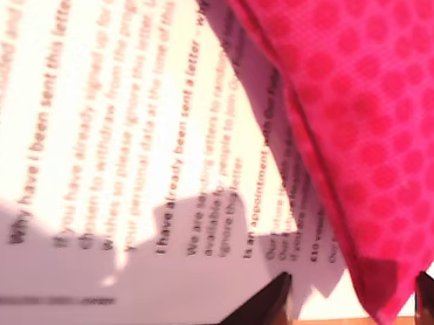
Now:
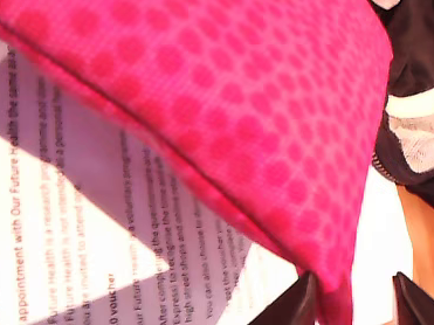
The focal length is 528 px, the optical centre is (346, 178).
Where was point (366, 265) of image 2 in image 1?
out of view
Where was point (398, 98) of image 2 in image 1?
out of view
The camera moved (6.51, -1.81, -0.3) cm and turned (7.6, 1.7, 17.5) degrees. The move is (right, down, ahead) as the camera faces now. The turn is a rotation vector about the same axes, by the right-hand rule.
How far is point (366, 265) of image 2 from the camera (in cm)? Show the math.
Match in image 1: out of view, so can't triangulate
Estimated depth ≈ 25.6 cm
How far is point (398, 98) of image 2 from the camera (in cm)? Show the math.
Match in image 1: out of view, so can't triangulate
Estimated depth ≈ 30.0 cm
